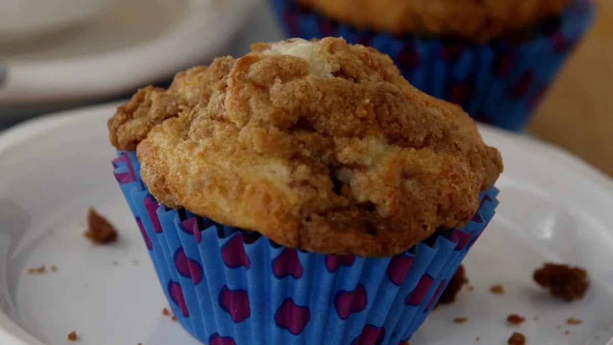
how far between point [472, 14] and the golden brown crust at [321, 152]
Answer:
116 millimeters.
the depth at the muffin crumb at [563, 280]?
Answer:
219 millimeters.
Can you tell how far the golden brown crust at [321, 152] is from the camera?
Answer:
183 millimeters.
At what distance from the camera does point [122, 284] appear?
Answer:
218 millimeters.
